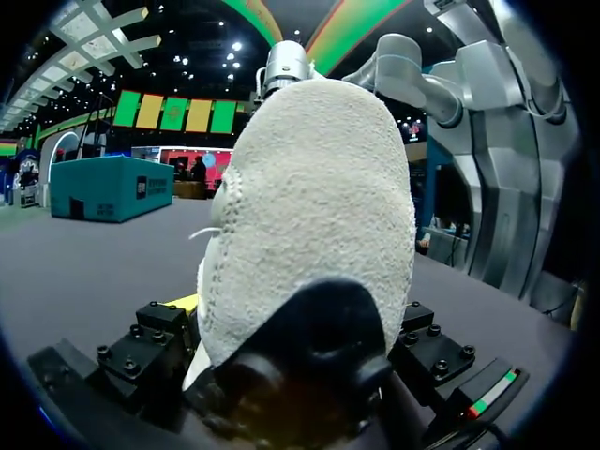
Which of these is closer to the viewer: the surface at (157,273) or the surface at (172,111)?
The surface at (157,273)
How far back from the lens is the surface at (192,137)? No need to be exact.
4.3m
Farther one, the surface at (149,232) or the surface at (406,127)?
The surface at (406,127)
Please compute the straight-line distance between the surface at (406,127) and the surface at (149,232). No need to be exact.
5.4m
